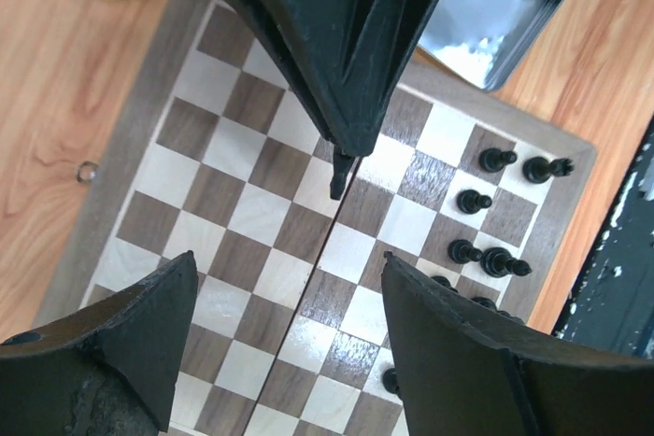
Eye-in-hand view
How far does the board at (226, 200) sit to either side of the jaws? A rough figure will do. About 4 centimetres left.
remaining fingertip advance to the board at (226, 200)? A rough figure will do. Approx. 8 centimetres.
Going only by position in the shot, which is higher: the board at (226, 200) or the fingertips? In the shot, the board at (226, 200) appears higher than the fingertips.
